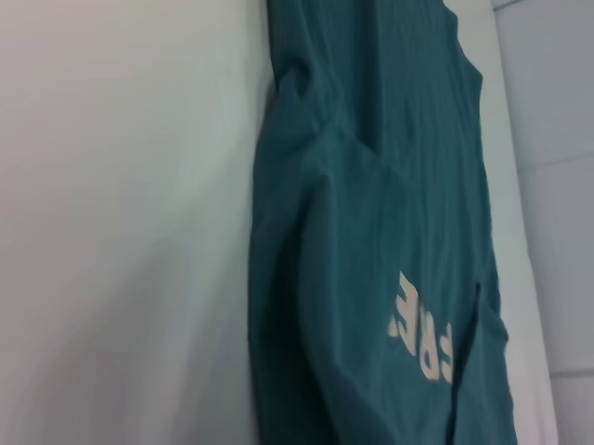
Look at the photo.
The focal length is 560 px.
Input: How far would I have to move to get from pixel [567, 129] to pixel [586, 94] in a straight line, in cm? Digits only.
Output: 7.4
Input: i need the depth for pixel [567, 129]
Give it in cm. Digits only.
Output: 102.6
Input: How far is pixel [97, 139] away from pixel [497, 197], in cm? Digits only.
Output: 70.8
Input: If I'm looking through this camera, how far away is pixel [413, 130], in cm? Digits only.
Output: 47.9
